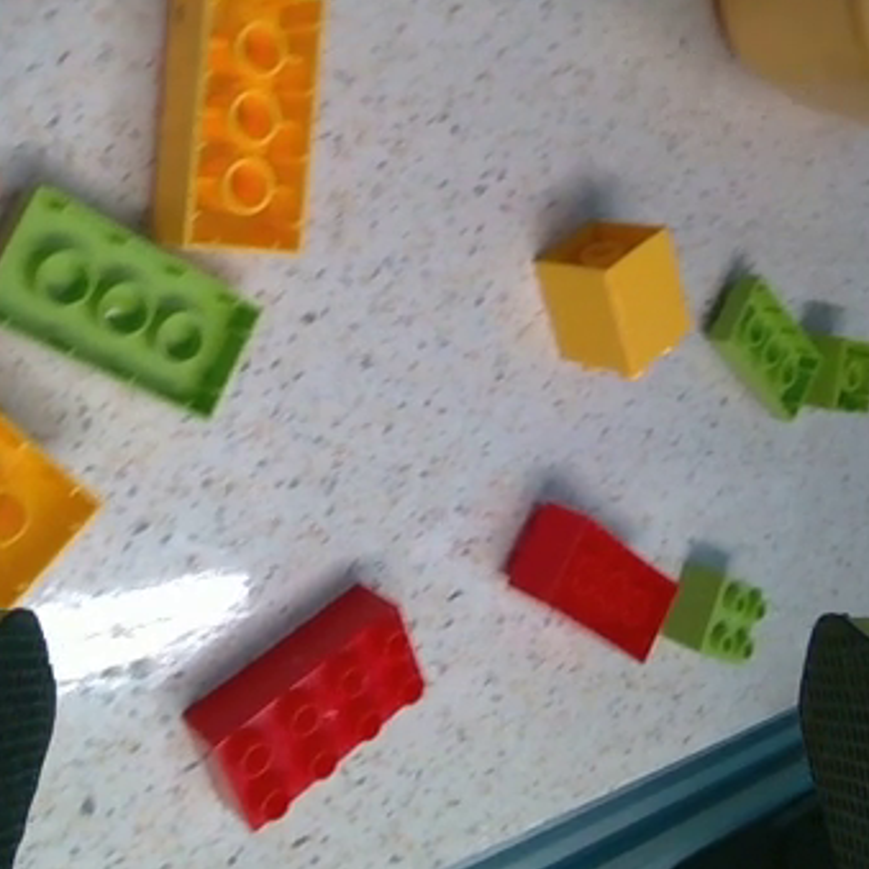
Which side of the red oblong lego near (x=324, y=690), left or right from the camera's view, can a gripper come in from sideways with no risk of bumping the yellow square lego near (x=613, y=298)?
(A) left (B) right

A

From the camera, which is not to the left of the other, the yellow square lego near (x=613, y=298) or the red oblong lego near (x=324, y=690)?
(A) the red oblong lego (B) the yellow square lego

B

